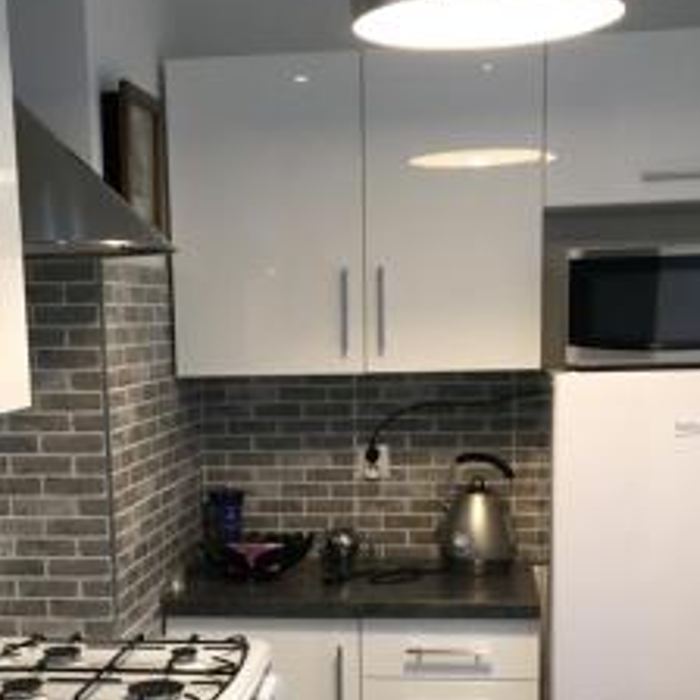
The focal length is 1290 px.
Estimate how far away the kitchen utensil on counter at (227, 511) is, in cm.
358.0
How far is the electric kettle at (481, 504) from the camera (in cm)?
341.8
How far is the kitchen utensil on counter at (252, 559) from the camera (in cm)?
337.3
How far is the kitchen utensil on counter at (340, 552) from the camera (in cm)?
343.1
